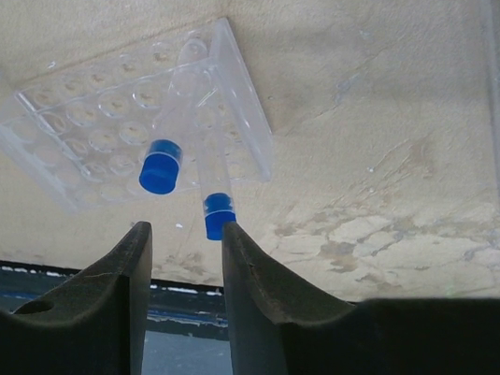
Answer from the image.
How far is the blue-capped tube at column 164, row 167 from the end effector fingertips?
2.7 cm
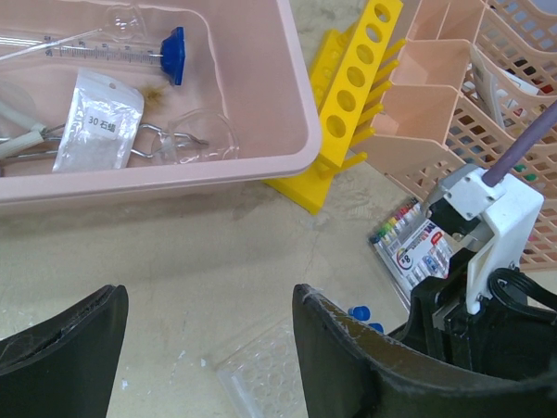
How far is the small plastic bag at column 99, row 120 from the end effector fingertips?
24.1 cm
